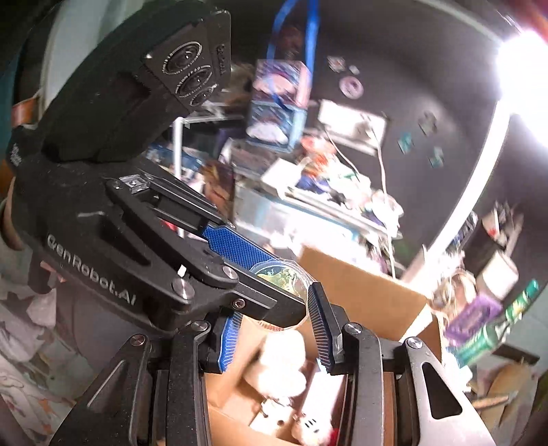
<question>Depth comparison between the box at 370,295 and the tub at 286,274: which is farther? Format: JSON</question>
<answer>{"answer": "box"}</answer>
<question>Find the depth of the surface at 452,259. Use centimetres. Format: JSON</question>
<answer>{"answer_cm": 33.4}</answer>
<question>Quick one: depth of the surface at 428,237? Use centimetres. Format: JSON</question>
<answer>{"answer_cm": 42.1}</answer>
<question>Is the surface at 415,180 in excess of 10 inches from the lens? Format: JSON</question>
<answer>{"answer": true}</answer>
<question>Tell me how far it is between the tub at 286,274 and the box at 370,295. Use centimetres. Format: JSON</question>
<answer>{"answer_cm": 10.7}</answer>
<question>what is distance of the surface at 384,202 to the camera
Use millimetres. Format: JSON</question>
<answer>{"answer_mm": 372}</answer>
